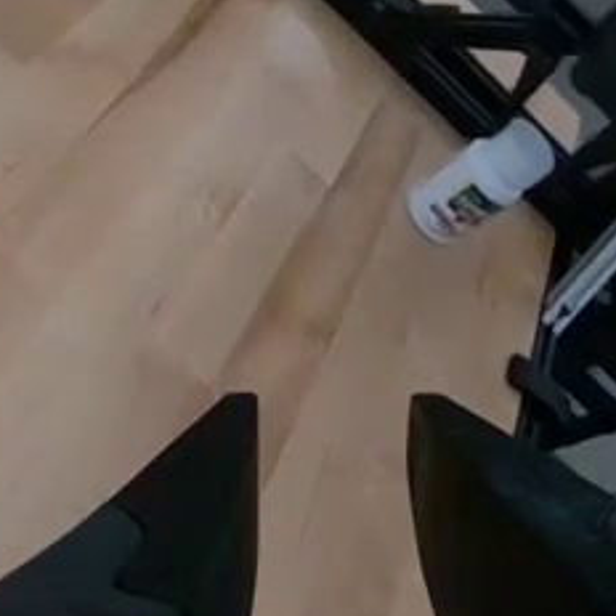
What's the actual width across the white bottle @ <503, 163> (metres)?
The estimated width of the white bottle @ <503, 163> is 0.046 metres.
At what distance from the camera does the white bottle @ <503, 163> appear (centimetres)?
Measured from the camera, the white bottle @ <503, 163> is 56.3 centimetres away.
